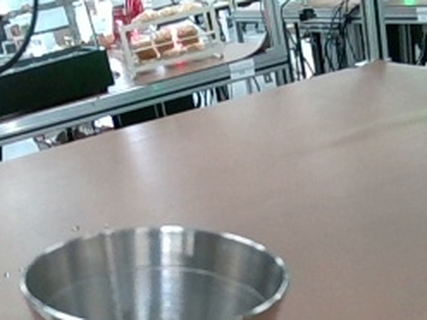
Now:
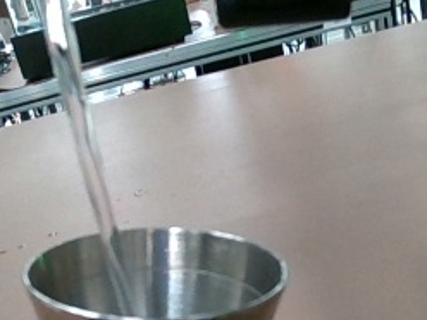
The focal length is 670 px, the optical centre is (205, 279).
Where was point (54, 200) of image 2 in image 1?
[33, 234]
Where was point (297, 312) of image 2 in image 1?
hidden
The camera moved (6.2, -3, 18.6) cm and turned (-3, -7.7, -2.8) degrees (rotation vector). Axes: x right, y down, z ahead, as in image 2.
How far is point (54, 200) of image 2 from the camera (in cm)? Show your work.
In image 1: (33, 234)
Lens distortion: small
Corrected for the turn = (33, 234) rotated by (3, 7.7, 2.8) degrees = (129, 194)
Parallax in x = 129 - 54 = 75 px
Pixels from centre = 129 - 205 = -76 px
Depth = (focal length · move right - pixels from centre · move ahead) / parallax = (670 · 6.2 - (-76) · 18.6) / 75 = (4154 - (-1413.6)) / 75 = 5567.6 / 75 = 74.2 cm
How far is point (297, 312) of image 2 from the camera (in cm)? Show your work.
In image 1: hidden, so can't triangulate
Depth ≈ 40.9 cm
